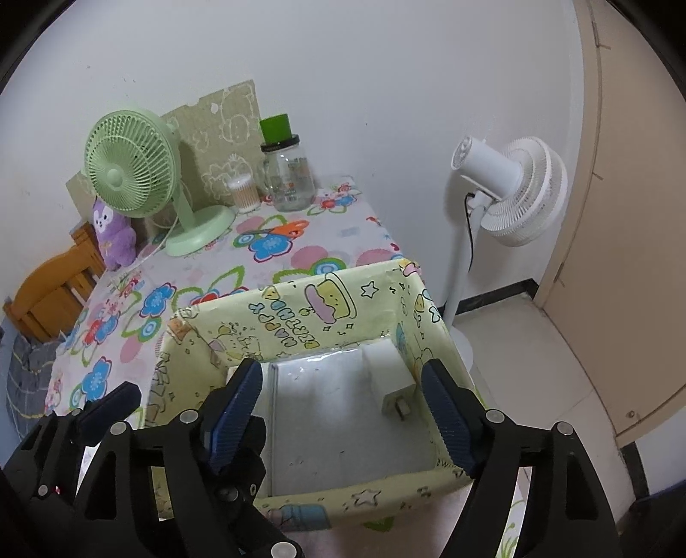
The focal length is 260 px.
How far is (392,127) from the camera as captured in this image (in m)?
0.531

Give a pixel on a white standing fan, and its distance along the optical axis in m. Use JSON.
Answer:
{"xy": [510, 189], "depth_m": 0.468}

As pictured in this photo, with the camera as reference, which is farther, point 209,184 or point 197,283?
point 209,184

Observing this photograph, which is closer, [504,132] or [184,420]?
[184,420]

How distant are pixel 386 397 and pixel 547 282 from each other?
1.229 m

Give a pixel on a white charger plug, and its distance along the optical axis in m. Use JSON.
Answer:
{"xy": [392, 378], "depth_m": 0.184}

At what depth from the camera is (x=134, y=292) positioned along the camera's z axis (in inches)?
15.79

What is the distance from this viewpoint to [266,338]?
0.699ft

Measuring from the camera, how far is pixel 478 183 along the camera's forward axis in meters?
0.499

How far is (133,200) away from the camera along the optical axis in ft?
1.071

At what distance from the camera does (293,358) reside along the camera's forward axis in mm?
237

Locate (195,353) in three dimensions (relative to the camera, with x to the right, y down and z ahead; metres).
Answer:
(-0.122, 0.050, 0.194)

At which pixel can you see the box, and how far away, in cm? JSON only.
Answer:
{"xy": [300, 309], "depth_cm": 20.1}

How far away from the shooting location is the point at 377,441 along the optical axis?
183 mm

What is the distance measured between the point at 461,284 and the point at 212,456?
91.2cm

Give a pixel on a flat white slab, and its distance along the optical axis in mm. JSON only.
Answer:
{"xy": [343, 412], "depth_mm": 205}

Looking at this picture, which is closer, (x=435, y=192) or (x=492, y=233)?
(x=492, y=233)

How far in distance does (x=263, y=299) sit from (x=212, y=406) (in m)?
0.119

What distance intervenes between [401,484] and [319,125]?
2.038 ft

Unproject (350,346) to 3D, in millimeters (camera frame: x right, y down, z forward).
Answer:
(9, 47, 236)

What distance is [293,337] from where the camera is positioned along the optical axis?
0.218 m
